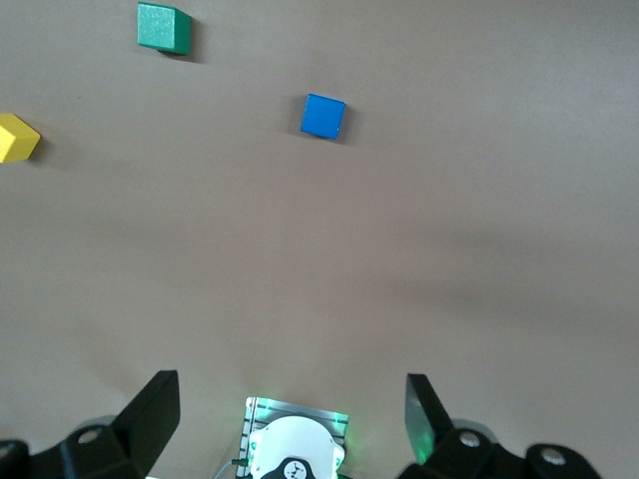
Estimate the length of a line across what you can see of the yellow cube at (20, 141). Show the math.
True span ≈ 5.9 cm
Edge pixels: (20, 120), (20, 160)
Span in pixels = 160 - 120 = 40 px
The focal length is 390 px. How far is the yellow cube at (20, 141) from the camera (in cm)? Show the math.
Depth = focal length * true span / span in pixels = 390 * 5.9 / 40 = 57.5 cm
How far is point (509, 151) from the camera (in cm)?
56.0
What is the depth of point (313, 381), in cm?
71.3
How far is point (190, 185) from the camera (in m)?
0.60
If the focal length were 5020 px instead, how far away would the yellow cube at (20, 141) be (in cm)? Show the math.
Depth = focal length * true span / span in pixels = 5020 * 5.9 / 40 = 740.5 cm
